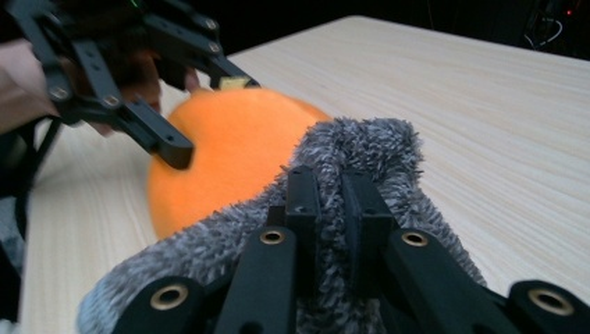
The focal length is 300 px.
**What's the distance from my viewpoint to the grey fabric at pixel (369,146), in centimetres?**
9.4 cm

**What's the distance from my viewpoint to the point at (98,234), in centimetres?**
24.5 cm

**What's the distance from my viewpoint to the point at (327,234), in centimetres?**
8.4 cm

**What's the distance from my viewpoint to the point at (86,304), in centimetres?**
7.8 cm

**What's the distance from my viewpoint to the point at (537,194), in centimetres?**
22.1 cm

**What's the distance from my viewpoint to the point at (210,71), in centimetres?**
18.5 cm

